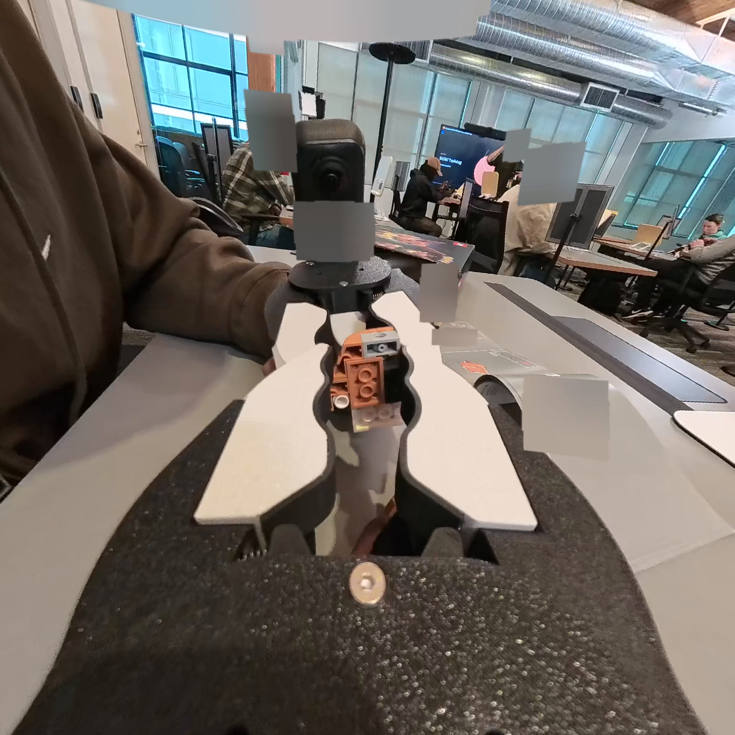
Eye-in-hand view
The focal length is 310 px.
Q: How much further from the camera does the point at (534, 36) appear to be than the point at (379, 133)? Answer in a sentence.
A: The gap is 1137 mm.
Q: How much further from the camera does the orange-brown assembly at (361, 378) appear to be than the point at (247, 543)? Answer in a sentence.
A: The gap is 68 mm.
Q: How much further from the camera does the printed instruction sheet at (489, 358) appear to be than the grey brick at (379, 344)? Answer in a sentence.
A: The gap is 251 mm.
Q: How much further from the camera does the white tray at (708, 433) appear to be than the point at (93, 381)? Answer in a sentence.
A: The gap is 69 mm.
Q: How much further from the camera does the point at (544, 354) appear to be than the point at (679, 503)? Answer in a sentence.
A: The gap is 206 mm.
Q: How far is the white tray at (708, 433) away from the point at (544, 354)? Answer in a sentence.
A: The distance is about 177 mm.
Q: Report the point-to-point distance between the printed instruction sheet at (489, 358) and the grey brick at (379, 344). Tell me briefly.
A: 290 mm or so.
